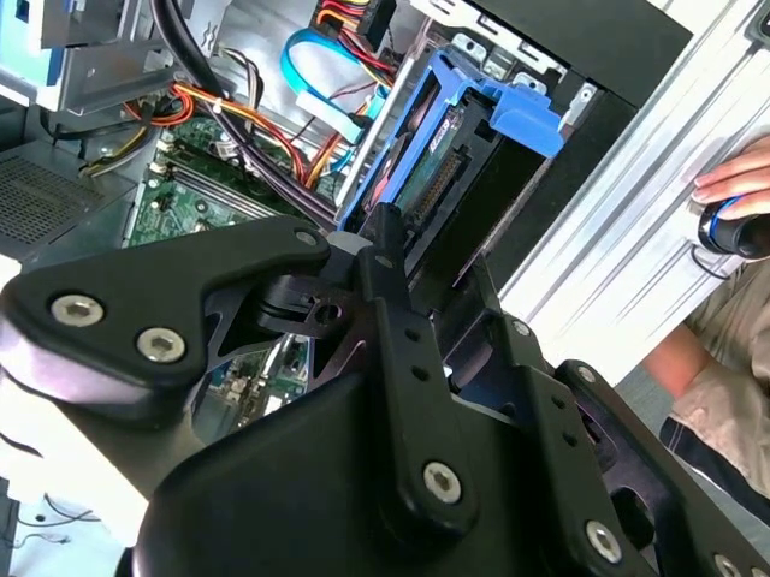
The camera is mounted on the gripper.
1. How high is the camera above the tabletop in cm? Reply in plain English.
The camera is 40.8 centimetres above the tabletop.
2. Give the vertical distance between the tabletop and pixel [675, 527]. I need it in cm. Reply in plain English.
Measured up from the tabletop, pixel [675, 527] is at 35.3 centimetres.
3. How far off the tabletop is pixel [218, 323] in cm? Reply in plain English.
Measured up from the tabletop, pixel [218, 323] is at 32.9 centimetres.
